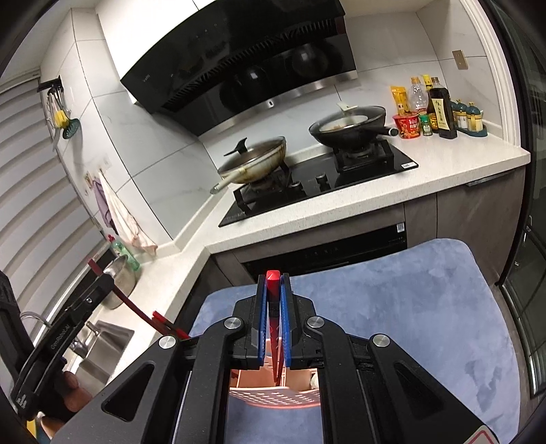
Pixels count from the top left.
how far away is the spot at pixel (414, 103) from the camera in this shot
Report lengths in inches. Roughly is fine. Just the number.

28

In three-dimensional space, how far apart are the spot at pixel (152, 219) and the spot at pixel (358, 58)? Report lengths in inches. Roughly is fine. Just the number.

47

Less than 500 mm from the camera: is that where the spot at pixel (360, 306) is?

Yes

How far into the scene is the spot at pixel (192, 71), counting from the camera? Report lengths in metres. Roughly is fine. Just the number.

0.60

